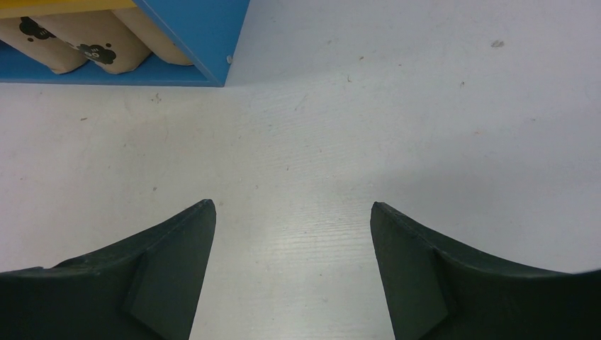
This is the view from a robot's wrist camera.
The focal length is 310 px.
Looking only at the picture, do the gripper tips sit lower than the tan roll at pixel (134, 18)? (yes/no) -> yes
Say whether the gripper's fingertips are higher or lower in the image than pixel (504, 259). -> higher
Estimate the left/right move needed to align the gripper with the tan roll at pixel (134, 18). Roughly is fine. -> left by 7 inches
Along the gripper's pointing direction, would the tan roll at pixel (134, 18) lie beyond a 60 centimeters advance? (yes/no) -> no
